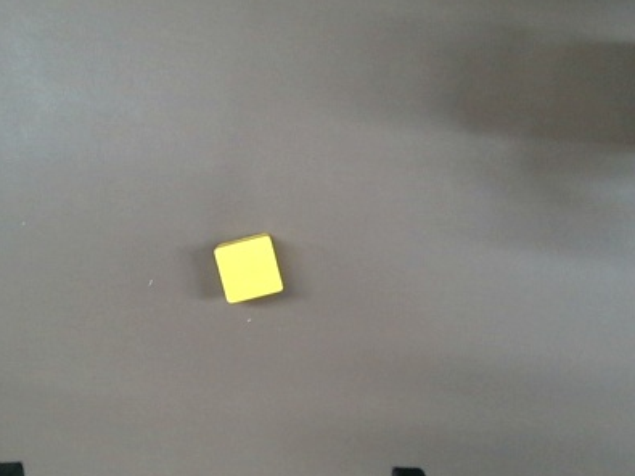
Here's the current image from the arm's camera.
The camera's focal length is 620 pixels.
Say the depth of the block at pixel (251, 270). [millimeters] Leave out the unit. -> 532
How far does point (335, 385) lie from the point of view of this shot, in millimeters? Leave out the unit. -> 595
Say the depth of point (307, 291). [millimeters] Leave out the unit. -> 587
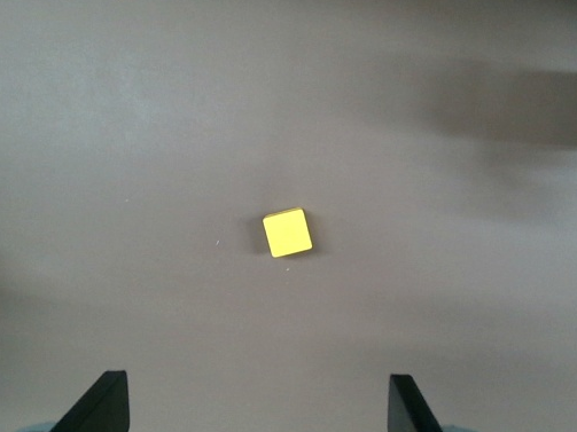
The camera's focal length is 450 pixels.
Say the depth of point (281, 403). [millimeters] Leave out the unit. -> 602
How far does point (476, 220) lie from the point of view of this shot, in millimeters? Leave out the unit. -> 580
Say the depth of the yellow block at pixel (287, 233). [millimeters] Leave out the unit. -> 535
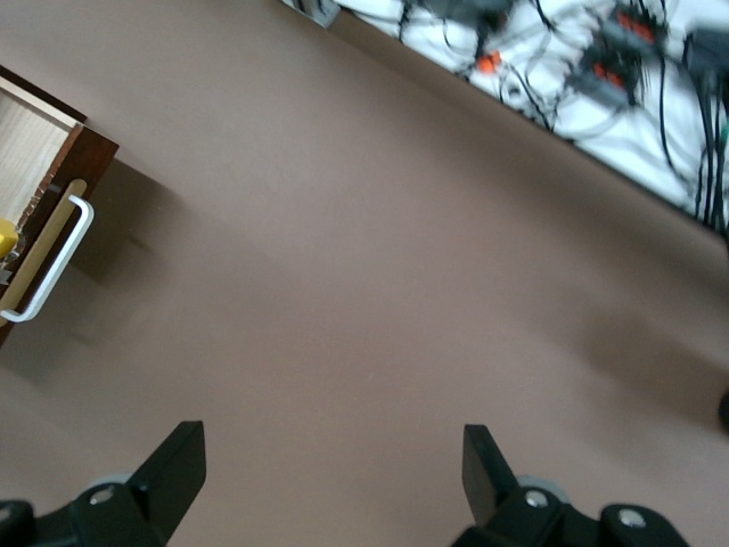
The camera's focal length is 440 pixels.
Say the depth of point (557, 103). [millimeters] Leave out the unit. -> 578
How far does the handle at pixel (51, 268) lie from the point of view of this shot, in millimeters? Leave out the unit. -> 515
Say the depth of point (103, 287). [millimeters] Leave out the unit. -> 668
